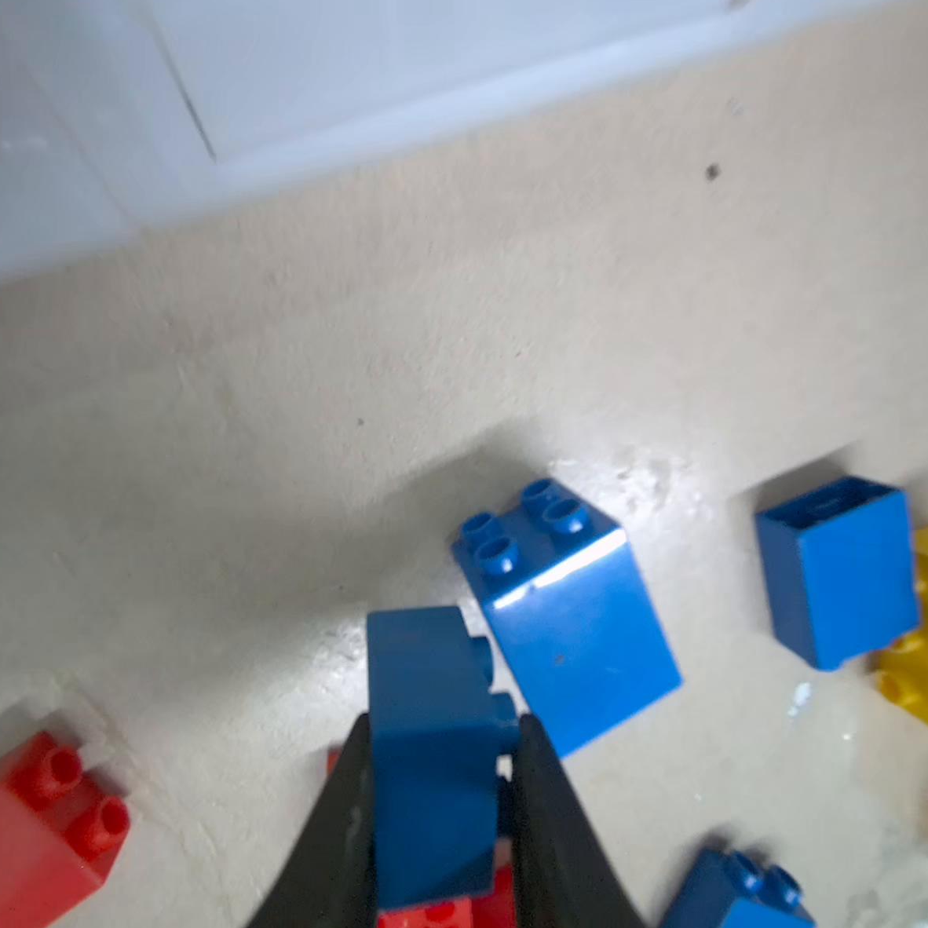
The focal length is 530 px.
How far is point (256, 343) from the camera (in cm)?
11.9
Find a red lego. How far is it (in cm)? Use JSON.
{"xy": [5, 855], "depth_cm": 11.3}
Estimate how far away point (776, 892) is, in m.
0.158
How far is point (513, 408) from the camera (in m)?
0.131
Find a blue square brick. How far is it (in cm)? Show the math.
Location: (440, 724)
Edge pixels: (373, 759), (497, 755)
Apparent size = √((497 − 373)² + (759 − 755)²) = 124 px
Physical size ≈ 1.8 cm
Depth = focal length × physical size ÷ apparent size = 530 × 1.8 ÷ 124 = 7.7 cm
